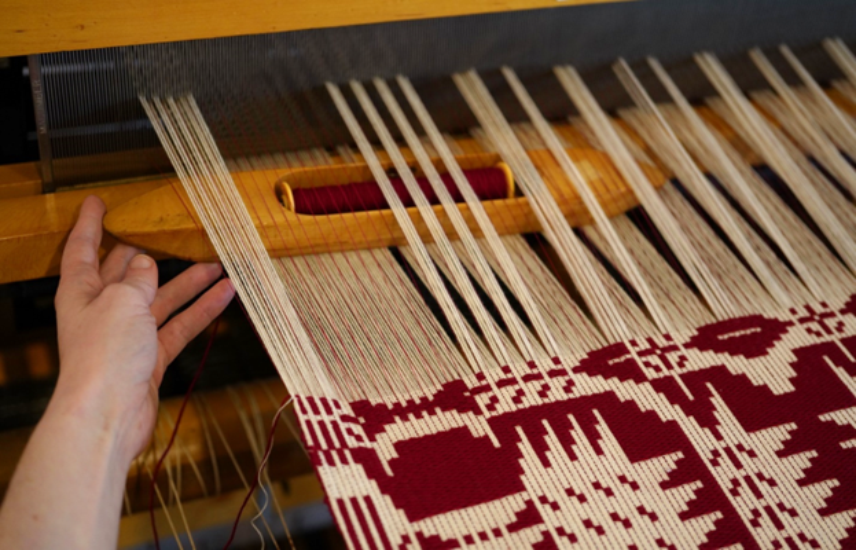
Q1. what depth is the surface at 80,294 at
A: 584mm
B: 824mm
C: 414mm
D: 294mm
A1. A: 584mm

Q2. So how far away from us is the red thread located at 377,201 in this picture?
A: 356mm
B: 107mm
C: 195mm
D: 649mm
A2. D: 649mm

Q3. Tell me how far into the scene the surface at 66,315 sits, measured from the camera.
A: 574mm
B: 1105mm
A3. A: 574mm

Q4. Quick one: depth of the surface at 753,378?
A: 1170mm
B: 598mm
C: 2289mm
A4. B: 598mm

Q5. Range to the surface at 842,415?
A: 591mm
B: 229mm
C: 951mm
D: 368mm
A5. A: 591mm

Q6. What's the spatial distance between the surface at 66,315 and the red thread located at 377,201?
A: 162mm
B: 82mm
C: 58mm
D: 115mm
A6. A: 162mm

